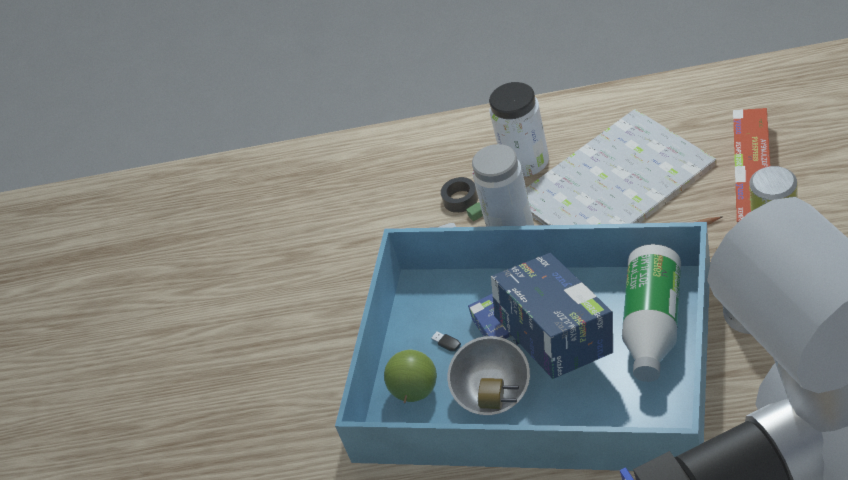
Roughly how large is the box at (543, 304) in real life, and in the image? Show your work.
Real size ≈ 14.8 cm
Edges: (510, 268), (595, 359)
Size in pixels = √((595 − 510)² + (359 − 268)²) = 125 px
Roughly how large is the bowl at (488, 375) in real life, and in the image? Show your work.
Real size ≈ 9.5 cm
Edges: (448, 375), (529, 375)
Size in pixels = 529 − 448 = 81 px
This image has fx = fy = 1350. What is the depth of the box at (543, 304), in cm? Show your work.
Depth = focal length × real size ÷ size in pixels = 1350 × 14.8 ÷ 125 = 159.8 cm
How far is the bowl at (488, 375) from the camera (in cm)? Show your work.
Depth = focal length × real size ÷ size in pixels = 1350 × 9.5 ÷ 81 = 158.3 cm
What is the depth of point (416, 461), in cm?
153.5
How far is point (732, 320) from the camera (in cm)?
156.4
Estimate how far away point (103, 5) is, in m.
3.74
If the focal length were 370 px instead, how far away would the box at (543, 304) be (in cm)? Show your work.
Depth = focal length × real size ÷ size in pixels = 370 × 14.8 ÷ 125 = 43.8 cm
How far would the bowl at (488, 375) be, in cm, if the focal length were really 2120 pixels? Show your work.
Depth = focal length × real size ÷ size in pixels = 2120 × 9.5 ÷ 81 = 248.6 cm
